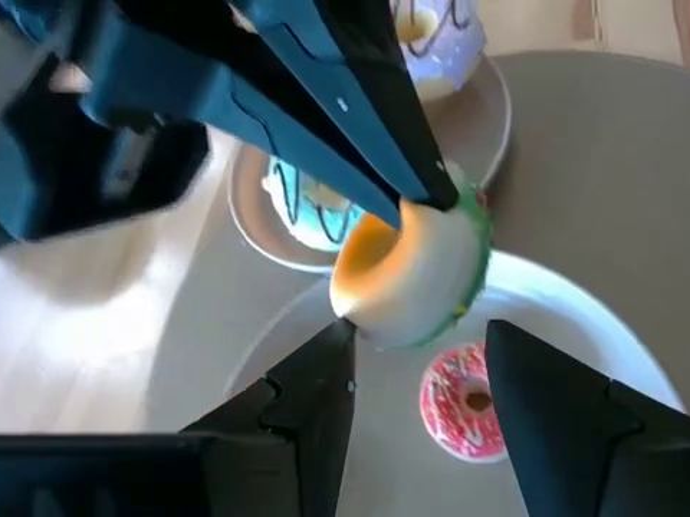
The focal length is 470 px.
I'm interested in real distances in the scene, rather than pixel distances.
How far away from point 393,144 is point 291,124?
0.03m

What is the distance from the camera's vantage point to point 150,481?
3.6cm

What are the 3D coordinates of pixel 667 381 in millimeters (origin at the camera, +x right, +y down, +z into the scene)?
(120, 46, 162)

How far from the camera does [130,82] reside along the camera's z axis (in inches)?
4.43

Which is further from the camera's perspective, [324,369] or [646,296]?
[646,296]

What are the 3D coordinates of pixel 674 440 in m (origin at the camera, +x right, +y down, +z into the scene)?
(0.041, 0.023, 0.054)

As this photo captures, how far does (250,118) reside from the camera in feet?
0.37

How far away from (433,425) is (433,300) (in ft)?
0.38

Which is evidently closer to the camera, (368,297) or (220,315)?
(368,297)

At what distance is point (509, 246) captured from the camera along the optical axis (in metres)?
0.24

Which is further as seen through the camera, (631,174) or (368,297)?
(631,174)

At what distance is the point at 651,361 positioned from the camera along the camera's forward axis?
6.53 inches

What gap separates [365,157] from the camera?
3.97 inches

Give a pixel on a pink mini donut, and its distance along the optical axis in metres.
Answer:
[463, 402], 0.190 metres

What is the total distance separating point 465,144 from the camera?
276 millimetres

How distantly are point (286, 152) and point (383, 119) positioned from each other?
0.092 ft

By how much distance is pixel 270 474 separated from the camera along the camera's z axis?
4.8 centimetres

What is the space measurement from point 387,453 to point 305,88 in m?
0.17

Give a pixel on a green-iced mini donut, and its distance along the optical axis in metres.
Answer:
[413, 273], 0.097 metres
